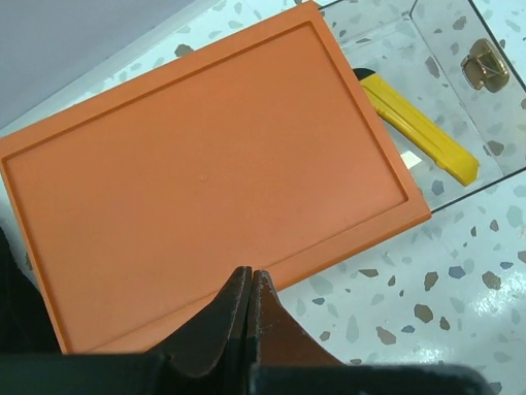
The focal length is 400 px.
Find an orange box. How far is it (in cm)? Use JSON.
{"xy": [249, 152], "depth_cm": 25.0}
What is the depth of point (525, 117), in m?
0.267
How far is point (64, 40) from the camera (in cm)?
39.9
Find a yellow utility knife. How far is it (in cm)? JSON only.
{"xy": [393, 107], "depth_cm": 30.6}
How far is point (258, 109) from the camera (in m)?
0.254
